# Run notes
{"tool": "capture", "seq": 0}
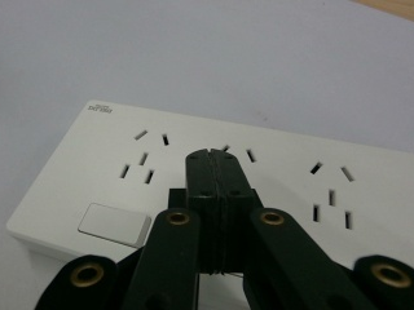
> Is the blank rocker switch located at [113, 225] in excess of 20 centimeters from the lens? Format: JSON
{"estimate": false}
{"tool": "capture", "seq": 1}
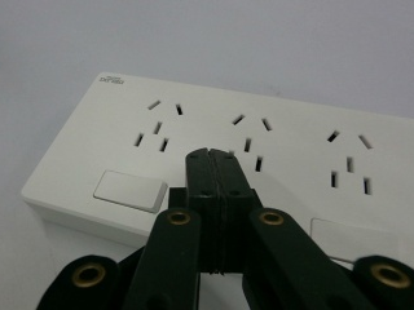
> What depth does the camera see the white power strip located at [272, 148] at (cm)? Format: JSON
{"estimate_cm": 13}
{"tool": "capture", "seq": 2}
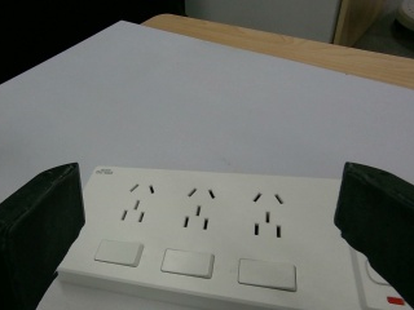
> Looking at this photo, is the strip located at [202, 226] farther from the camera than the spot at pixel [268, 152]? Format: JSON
{"estimate": false}
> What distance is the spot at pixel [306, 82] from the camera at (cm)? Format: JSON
{"estimate_cm": 31}
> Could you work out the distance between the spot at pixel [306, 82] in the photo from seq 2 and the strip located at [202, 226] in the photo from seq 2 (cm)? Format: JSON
{"estimate_cm": 21}
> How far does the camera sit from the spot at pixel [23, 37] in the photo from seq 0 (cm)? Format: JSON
{"estimate_cm": 25}
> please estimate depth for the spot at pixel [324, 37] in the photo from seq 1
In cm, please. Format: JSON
{"estimate_cm": 22}
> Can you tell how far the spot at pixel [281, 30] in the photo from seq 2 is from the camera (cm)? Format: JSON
{"estimate_cm": 140}
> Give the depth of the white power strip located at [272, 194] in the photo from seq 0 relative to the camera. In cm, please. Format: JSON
{"estimate_cm": 13}
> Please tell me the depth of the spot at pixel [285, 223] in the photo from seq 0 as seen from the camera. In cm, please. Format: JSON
{"estimate_cm": 7}
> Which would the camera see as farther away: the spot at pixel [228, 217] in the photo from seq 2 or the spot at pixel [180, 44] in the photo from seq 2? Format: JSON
{"estimate": "spot at pixel [180, 44] in the photo from seq 2"}
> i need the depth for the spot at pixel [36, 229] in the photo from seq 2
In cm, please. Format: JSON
{"estimate_cm": 6}
